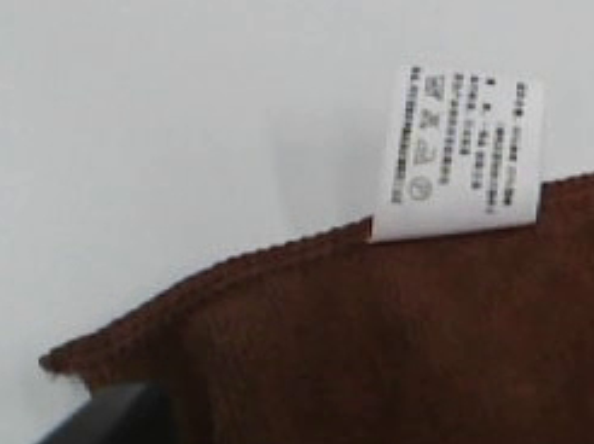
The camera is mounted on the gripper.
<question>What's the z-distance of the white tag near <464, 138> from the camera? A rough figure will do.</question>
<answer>20 cm</answer>
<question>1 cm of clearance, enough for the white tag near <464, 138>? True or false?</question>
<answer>false</answer>
